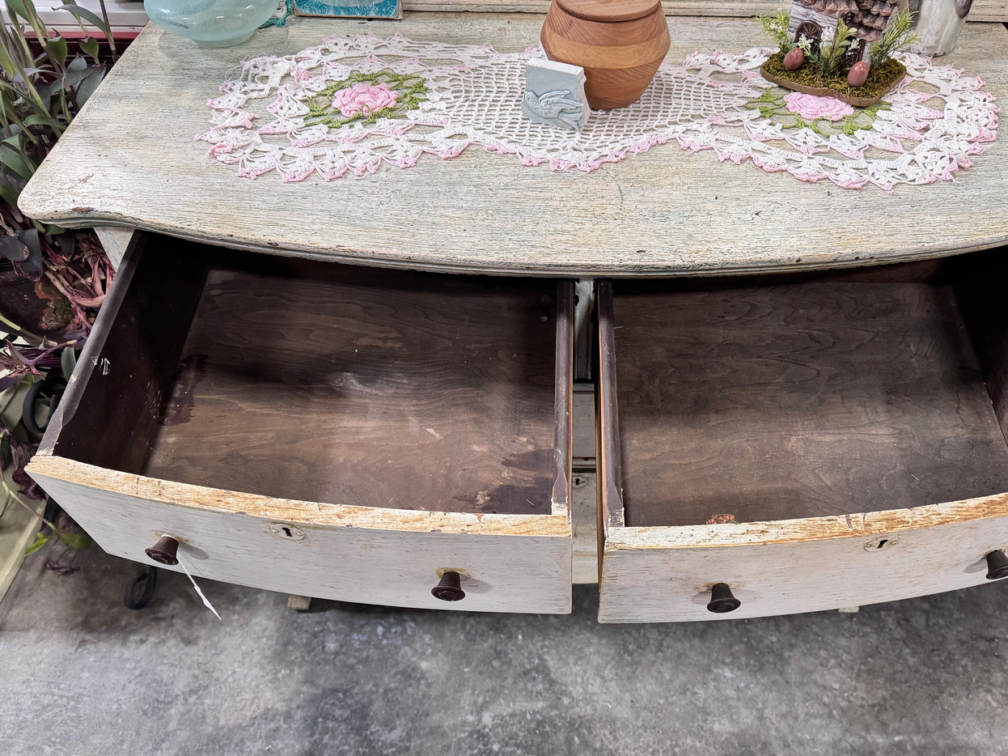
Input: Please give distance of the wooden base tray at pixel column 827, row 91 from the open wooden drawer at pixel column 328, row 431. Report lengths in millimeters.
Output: 584 mm.
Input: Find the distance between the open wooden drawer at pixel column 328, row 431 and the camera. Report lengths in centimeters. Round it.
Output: 97 cm.
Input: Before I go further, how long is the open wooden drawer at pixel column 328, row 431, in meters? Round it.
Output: 0.48 m.
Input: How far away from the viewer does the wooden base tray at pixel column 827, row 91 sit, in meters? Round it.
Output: 0.97 m.
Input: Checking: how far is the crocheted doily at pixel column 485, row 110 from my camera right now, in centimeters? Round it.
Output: 95 cm.
